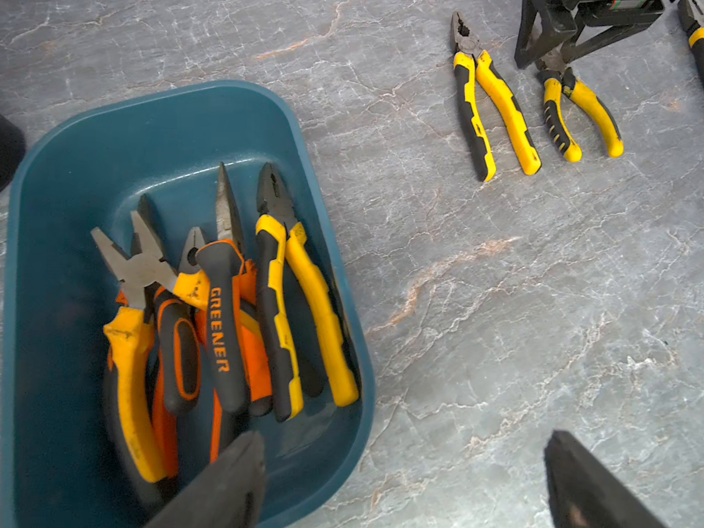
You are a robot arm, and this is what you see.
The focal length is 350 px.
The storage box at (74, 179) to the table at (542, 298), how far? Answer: 33.0 cm
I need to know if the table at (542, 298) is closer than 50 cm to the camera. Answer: Yes
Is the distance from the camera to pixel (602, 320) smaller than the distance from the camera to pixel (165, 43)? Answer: Yes
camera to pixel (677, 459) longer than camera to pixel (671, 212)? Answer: No
